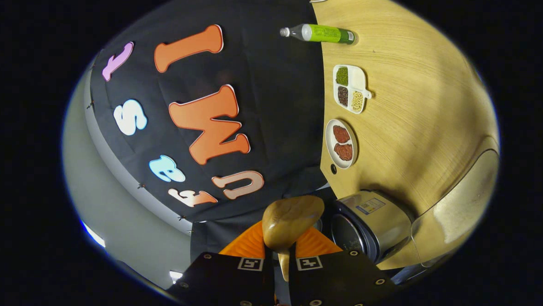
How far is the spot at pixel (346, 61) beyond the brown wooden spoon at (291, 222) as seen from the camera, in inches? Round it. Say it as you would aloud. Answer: ten inches
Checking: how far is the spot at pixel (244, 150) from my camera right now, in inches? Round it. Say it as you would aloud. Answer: twenty-nine inches
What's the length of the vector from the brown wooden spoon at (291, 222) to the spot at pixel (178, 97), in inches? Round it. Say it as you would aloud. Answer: twenty-six inches
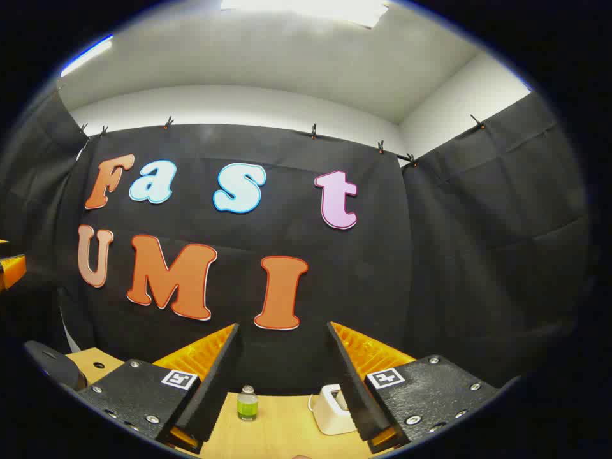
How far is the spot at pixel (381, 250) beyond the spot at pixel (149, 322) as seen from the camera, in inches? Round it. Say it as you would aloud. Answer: twelve inches
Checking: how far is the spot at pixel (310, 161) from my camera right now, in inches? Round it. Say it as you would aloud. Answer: thirty-five inches
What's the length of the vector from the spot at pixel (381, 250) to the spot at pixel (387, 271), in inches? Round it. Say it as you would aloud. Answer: four inches
